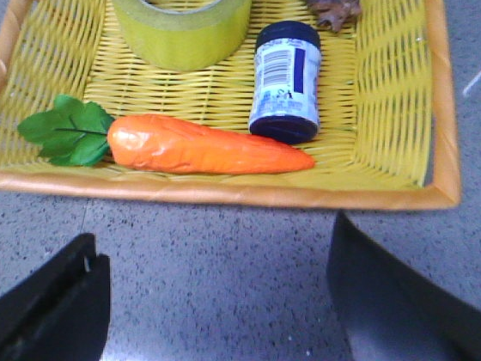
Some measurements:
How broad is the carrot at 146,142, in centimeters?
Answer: 3.1 centimeters
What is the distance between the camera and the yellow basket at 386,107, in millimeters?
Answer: 296 millimeters
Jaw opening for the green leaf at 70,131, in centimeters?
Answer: 4.8 centimeters
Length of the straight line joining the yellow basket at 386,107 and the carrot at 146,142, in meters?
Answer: 0.168 meters
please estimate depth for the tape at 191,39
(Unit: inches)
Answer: 12.0 inches
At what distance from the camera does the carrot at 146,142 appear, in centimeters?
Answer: 27.4 centimeters
